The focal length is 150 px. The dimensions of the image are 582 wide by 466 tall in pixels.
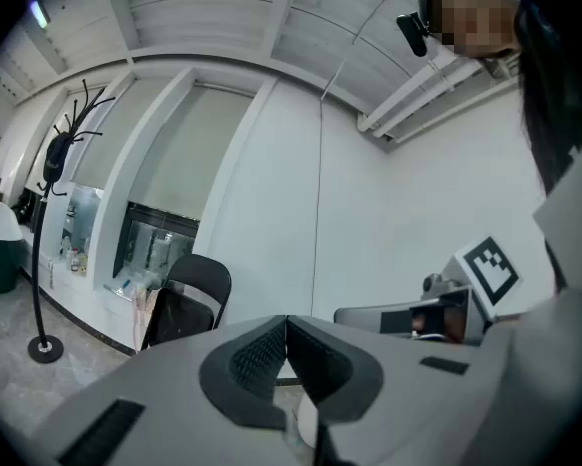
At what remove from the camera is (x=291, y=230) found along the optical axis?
1.065 metres

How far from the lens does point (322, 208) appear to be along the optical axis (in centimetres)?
115.3

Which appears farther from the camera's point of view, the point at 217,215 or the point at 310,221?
the point at 310,221

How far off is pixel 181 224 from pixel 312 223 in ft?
3.421

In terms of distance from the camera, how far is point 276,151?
1.090 metres

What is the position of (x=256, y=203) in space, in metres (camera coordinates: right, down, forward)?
(-0.234, -0.203, 1.007)

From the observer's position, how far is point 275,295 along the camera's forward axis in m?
0.986

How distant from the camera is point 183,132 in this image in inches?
40.04

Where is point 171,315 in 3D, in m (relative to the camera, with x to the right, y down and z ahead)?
(-0.693, 0.477, 0.659)

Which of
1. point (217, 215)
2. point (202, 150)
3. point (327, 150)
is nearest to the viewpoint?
point (217, 215)

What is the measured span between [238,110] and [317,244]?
1.440 m

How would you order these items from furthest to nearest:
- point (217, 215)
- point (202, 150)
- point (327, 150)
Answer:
point (327, 150), point (202, 150), point (217, 215)

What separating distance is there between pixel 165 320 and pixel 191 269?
366mm

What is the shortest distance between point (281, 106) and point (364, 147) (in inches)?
36.08

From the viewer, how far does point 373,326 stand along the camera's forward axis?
0.359 ft

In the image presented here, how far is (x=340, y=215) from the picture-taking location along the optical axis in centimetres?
120.0

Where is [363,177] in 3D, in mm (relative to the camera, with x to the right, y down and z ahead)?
(690, -532, 1334)

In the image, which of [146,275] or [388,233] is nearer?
[146,275]

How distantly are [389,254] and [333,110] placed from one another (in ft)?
5.211

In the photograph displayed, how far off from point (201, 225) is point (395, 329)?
1015 millimetres

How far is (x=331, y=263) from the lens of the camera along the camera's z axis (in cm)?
113.2

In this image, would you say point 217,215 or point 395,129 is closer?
point 217,215

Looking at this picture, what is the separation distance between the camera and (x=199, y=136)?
41.72 inches
